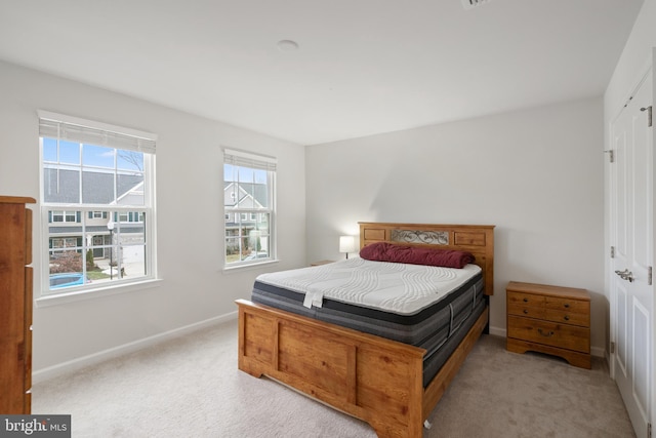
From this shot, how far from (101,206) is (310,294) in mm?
2197

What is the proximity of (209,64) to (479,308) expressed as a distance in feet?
11.0

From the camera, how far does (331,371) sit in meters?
2.13

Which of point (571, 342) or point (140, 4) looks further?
point (571, 342)

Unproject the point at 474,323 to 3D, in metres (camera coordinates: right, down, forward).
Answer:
(1.40, 1.00, 2.97)

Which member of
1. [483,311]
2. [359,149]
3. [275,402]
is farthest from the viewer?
[359,149]

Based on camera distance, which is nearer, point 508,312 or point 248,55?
point 248,55

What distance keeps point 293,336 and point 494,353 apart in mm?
2051

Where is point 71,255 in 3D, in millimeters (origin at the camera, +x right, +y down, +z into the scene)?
(-2285, 328, 2752)

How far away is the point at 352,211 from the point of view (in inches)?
187

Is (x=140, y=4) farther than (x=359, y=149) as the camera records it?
No

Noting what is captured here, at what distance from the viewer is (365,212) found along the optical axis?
181 inches

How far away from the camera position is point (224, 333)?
3518mm

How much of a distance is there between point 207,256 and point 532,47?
3.70 meters

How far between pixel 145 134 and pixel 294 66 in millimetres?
1787

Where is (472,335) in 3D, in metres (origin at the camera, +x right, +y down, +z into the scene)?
(1.32, 1.07, 2.83)

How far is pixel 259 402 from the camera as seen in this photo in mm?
2225

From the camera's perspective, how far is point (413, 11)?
178cm

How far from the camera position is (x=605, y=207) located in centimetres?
294

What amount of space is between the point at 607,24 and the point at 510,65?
23.2 inches

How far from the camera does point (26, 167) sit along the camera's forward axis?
2.46 m

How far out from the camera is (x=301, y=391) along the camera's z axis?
2273mm

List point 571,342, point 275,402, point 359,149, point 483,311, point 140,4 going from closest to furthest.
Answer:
point 140,4, point 275,402, point 571,342, point 483,311, point 359,149
